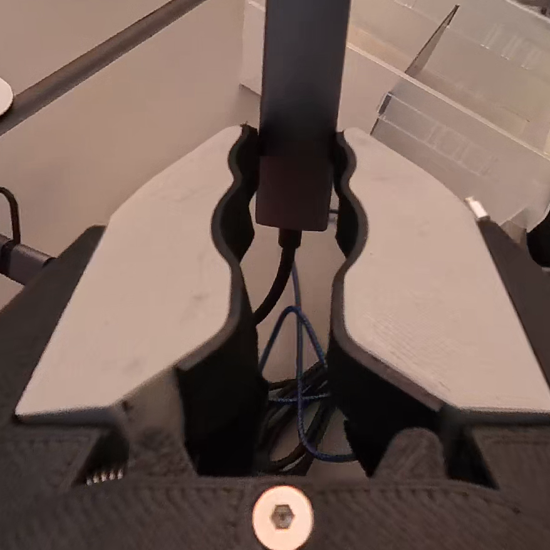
From pixel (101, 248) to the grey table located at (101, 22) it is 17.8 in.
From pixel (292, 36) to pixel (216, 64) it is 14.8 in.
From pixel (202, 352) to pixel (103, 249) it is 1.2 in.
From pixel (159, 418) to pixel (490, 132) it is 13.6 in.
The z-distance from the camera to the grey table located at (101, 22) is 17.7 in.
The depth of pixel (101, 248) is 3.6 in.
In this image, the depth of pixel (159, 418) is roughly 2.8 in.
